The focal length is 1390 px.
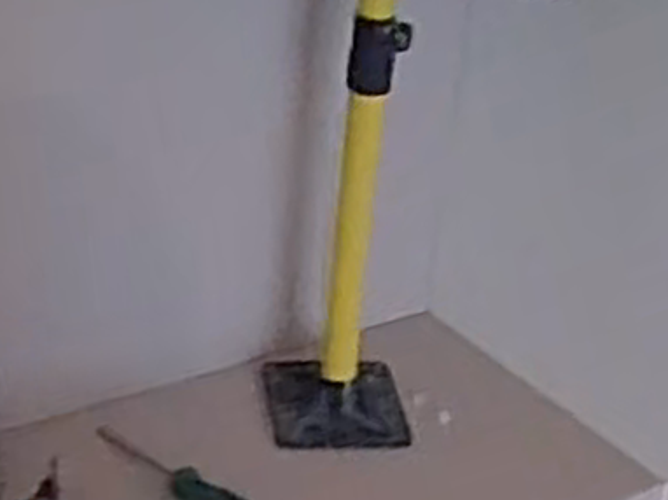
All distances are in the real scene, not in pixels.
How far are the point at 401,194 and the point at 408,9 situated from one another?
0.631 ft

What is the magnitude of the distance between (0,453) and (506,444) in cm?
44.4

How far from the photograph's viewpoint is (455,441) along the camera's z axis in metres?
1.251

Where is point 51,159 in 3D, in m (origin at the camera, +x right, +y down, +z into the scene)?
(-0.247, -0.079, 1.214)

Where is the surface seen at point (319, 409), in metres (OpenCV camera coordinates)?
(-0.014, 0.147, 1.277)

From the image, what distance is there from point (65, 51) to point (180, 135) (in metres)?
0.133

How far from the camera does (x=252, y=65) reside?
4.168 feet

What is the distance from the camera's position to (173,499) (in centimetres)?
108.8

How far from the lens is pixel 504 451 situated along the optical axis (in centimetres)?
125.2

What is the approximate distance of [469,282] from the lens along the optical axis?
1.390m

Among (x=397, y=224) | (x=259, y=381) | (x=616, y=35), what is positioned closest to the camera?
(x=616, y=35)

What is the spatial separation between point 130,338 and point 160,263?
0.074 m

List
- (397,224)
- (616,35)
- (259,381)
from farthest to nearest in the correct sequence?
(397,224), (259,381), (616,35)

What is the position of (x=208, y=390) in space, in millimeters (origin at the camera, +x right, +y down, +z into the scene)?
(-117, 131, 1298)

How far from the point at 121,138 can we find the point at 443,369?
380 millimetres

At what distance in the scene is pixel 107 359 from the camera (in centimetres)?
126.2

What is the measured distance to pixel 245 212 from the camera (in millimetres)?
1299

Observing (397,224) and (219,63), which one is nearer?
(219,63)

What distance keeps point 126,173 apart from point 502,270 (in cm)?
37.3

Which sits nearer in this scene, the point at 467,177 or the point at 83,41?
the point at 83,41

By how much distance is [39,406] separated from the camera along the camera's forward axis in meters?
1.227

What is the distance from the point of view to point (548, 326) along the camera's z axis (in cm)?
129.8

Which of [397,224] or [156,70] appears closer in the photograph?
[156,70]
